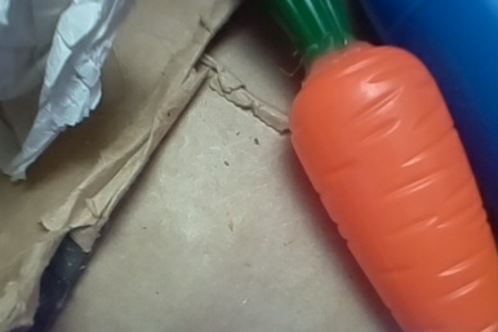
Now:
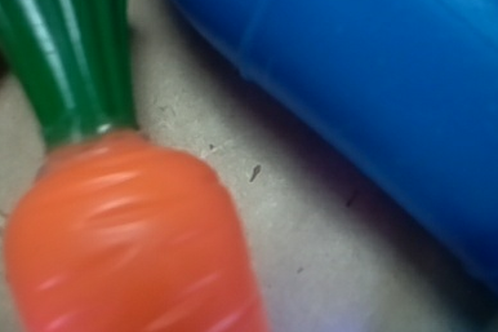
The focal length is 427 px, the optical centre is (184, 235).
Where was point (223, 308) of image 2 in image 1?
[452, 119]
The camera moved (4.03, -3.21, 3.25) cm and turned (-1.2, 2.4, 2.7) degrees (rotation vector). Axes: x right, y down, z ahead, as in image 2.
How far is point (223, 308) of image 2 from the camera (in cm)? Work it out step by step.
Same point in image 1: (452, 119)
Lens distortion: too large to triangulate
Estimated depth ≈ 4.3 cm
